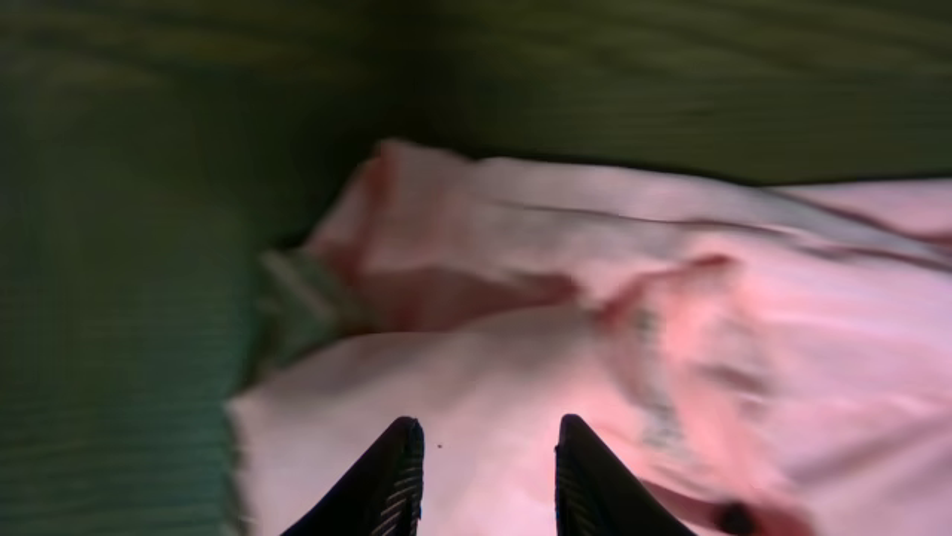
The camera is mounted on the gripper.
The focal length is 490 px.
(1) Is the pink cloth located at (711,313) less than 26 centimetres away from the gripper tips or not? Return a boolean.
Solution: true
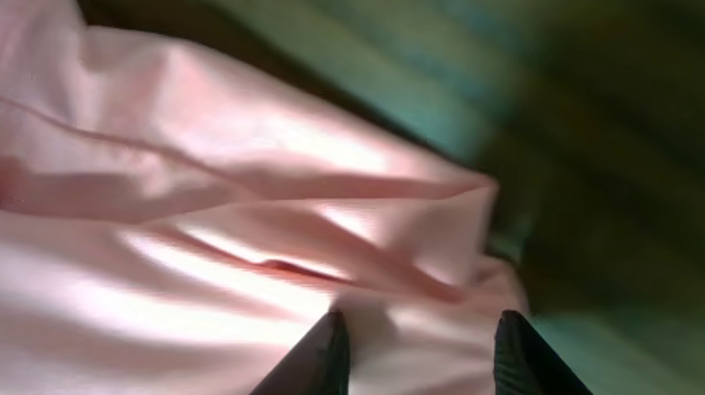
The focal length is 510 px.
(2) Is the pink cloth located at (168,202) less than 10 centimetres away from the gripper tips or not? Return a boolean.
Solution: true
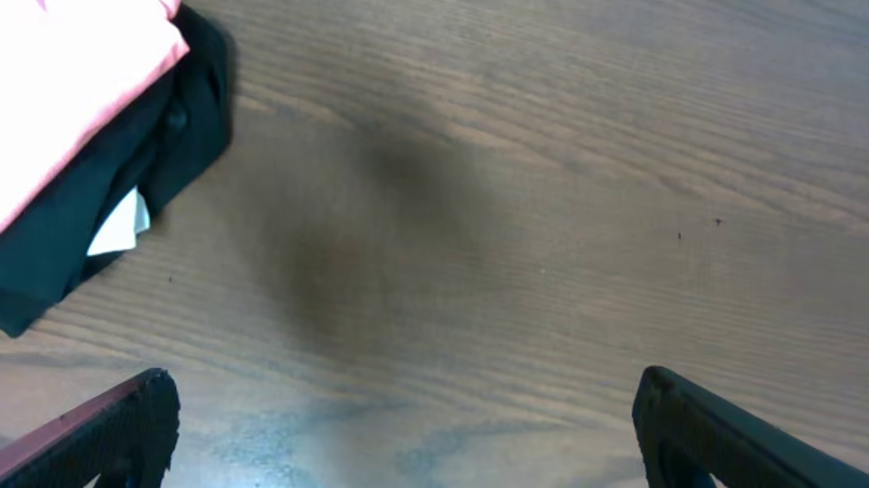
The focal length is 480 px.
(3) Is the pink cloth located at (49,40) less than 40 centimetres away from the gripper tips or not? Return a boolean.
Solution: true
